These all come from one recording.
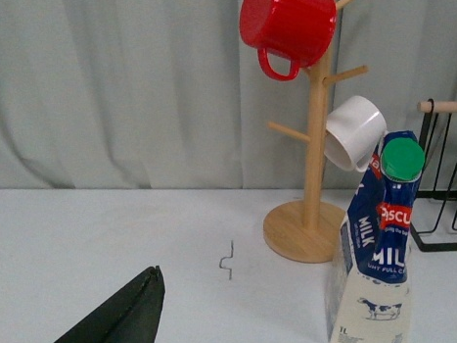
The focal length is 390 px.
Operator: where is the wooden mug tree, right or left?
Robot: right
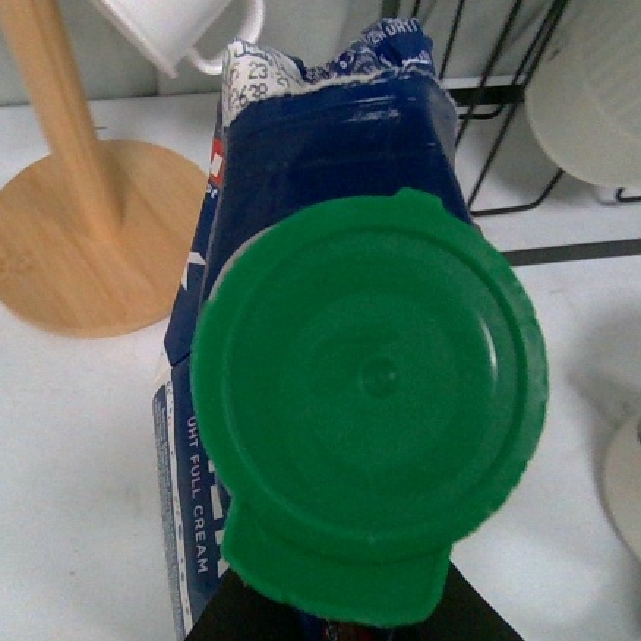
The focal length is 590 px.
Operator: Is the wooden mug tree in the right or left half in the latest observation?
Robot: left
